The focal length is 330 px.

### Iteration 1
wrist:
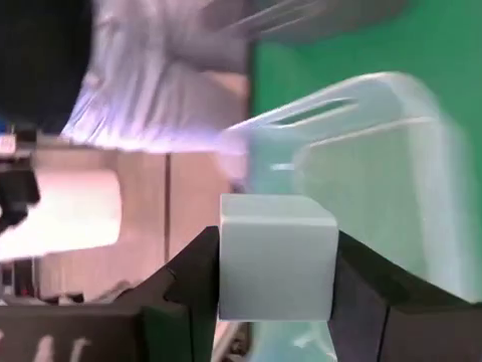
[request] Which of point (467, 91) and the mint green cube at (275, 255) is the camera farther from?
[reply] Point (467, 91).
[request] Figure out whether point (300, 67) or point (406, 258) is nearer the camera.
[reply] Point (406, 258).
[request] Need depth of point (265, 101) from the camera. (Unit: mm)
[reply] 311 millimetres.

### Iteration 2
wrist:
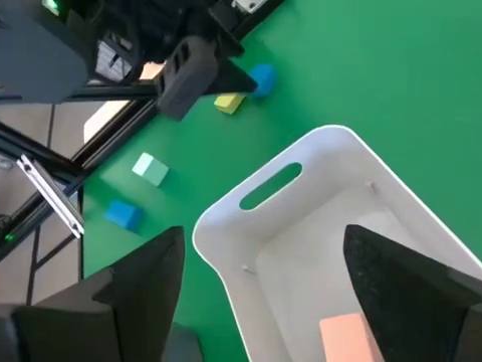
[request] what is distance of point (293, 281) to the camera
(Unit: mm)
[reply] 263 millimetres.
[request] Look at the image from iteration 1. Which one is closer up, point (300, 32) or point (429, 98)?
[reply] Point (429, 98).

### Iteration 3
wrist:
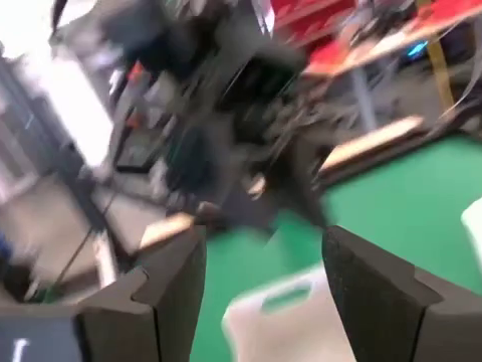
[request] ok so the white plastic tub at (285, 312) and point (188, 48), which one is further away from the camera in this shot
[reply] The white plastic tub at (285, 312).
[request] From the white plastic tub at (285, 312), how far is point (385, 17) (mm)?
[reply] 2492 millimetres.
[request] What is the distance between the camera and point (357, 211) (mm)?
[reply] 537 millimetres.
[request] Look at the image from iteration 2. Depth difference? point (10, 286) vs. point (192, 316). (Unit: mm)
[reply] 1955 millimetres.
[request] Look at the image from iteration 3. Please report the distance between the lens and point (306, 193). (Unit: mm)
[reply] 208 millimetres.
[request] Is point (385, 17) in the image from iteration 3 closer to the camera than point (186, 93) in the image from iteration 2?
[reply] Nope.
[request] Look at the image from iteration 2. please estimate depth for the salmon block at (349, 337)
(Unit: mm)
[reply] 197 millimetres.
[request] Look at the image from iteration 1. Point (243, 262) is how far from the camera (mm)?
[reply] 83 millimetres.
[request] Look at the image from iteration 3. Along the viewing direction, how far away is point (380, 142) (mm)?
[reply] 686 millimetres.
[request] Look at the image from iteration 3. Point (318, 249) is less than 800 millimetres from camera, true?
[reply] Yep.
